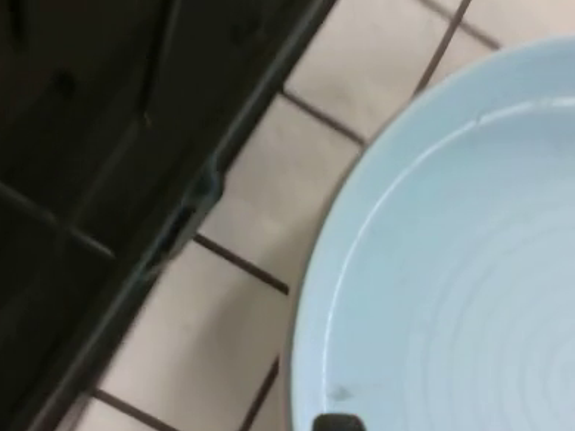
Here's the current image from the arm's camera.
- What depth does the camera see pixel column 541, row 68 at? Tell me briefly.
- Roughly 253 millimeters from the viewpoint.
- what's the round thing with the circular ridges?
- it looks like a plate or shallow dish.
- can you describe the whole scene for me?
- a pale blue round plate with faint circular ridges sits on a surface of light tiles with dark grout lines. a dark, black bin or crate-like thing fills the left side. a small dark tip, probably part of the gripper, pokes in at the bottom edge.
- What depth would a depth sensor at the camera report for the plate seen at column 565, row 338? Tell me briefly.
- 267 millimeters from the camera.
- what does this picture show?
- it's a close-up of a light blue plate on a tiled surface next to a dark plastic-looking container.
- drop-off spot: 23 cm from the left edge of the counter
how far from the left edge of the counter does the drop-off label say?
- the label says 23 cm.
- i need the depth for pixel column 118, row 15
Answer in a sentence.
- The camera is 259 millimeters from pixel column 118, row 15.
